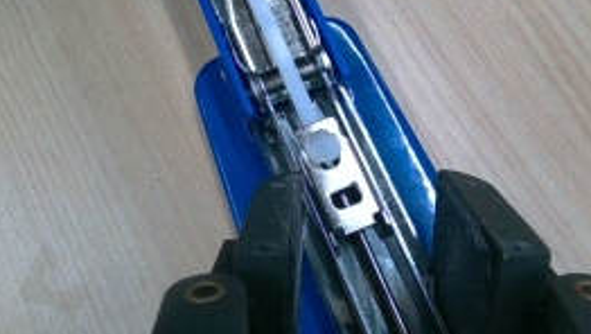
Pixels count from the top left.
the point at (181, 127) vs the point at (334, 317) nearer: the point at (334, 317)
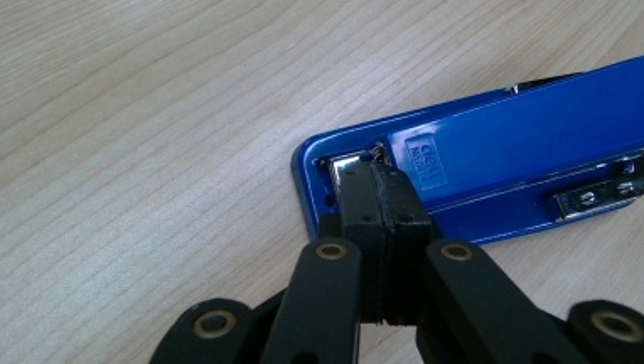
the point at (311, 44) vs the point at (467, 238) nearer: the point at (467, 238)
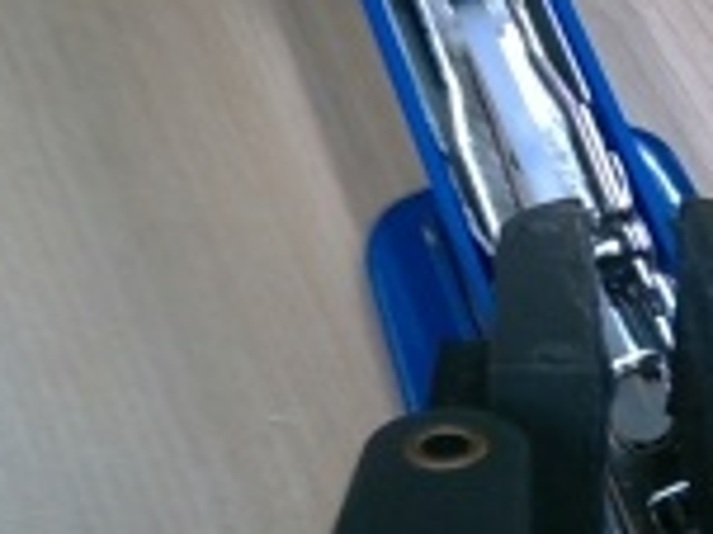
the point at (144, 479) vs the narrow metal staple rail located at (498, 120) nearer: the narrow metal staple rail located at (498, 120)
